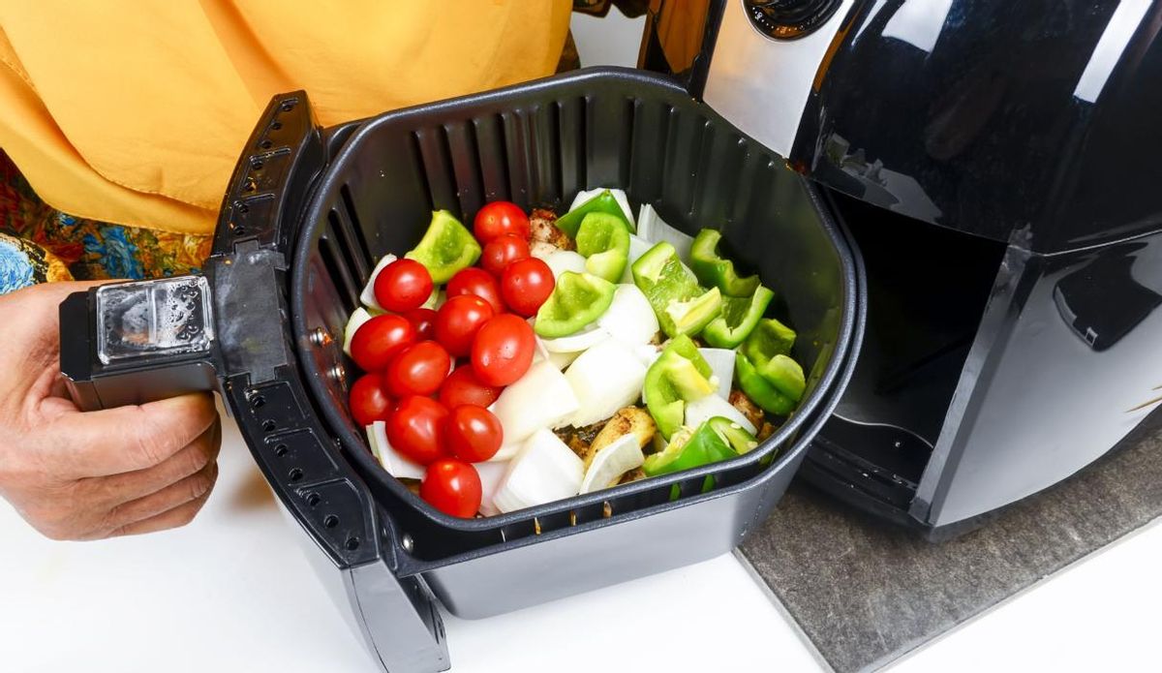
The cherry tomato at (502, 350) is at a depth of 52.2 cm.
The depth of the cooked chicken piece at (622, 428) is 52.0 cm.
Of the handle grip and the point at (495, 282), the shallower in depth is the handle grip.
Of the point at (968, 85) and the green bell pepper piece at (676, 382), the camera is farther from the green bell pepper piece at (676, 382).
